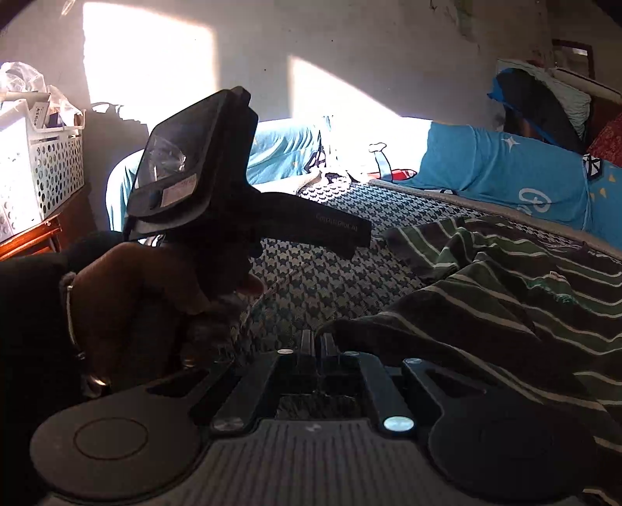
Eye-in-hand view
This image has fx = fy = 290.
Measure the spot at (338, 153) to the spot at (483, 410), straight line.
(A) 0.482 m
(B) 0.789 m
B
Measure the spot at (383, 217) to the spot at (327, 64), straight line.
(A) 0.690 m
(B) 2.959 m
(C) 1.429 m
A
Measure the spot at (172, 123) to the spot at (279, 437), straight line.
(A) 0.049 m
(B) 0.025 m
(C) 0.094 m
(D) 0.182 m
D
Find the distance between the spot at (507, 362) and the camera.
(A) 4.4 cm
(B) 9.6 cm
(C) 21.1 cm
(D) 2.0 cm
C
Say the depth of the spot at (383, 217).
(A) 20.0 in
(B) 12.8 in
A
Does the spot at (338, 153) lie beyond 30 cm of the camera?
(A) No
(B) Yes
B
